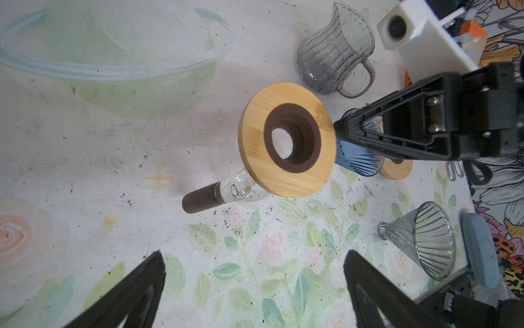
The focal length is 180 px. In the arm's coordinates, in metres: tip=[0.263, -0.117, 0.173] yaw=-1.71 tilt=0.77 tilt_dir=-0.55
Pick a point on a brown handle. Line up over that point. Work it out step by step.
Brown handle: at (199, 201)
Spot straight below the gripper: (208, 226)
Offset right in the image ≈ -0.019 m
Offset up in the image ≈ 0.030 m
Image right, in the arm's axes = (cos(yaw), sin(yaw)) = (cos(-1.71), sin(-1.71)) = (-0.139, -0.990)
Image up, in the arm's axes = (-sin(yaw), cos(yaw)) = (0.990, -0.139)
Move = offset right × image right + offset up × image up = -0.019 × (-0.139, -0.990) + 0.030 × (0.990, -0.139) = (0.032, 0.015) m
Goal = tip + move = (0.263, -0.117) + (0.032, 0.015) = (0.295, -0.102) m
Distance to move = √(0.032² + 0.015²) = 0.035 m
Lined up before moving (within 0.02 m)? 0.035 ≥ 0.02, so no
